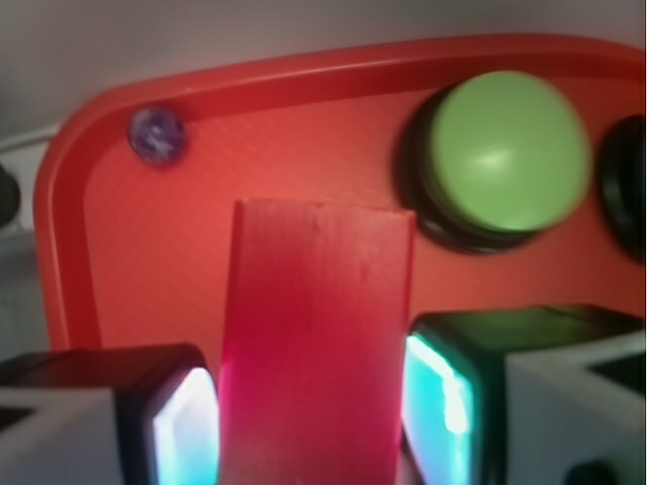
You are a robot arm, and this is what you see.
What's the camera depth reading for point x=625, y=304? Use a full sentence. Point x=625, y=304 sits 17.0 centimeters from the camera.
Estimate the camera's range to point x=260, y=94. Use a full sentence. The estimated depth of point x=260, y=94 from the camera is 15.6 centimeters.
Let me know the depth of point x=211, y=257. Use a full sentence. The image puts point x=211, y=257 at a depth of 16.2 centimeters.
